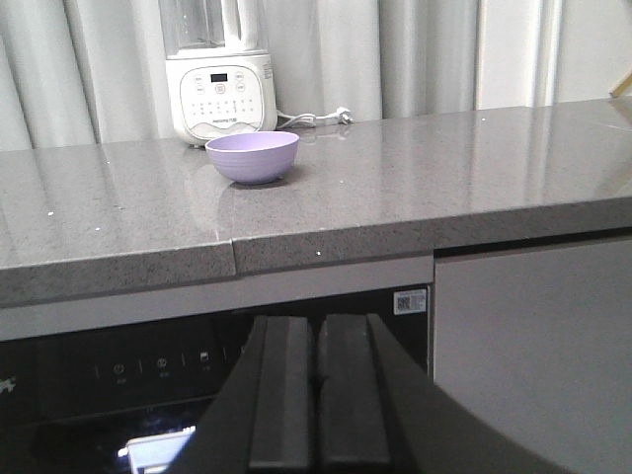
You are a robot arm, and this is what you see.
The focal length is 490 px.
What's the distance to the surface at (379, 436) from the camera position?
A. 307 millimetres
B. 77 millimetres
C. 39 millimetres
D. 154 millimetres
B.

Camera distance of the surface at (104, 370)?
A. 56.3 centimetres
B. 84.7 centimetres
A.

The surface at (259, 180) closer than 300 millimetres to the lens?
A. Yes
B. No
B.

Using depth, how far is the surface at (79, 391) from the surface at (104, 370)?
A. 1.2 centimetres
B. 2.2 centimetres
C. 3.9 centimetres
C.

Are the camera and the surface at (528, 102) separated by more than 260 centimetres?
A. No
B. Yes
A.

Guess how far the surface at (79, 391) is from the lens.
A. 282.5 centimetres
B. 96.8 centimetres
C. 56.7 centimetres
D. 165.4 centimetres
C.

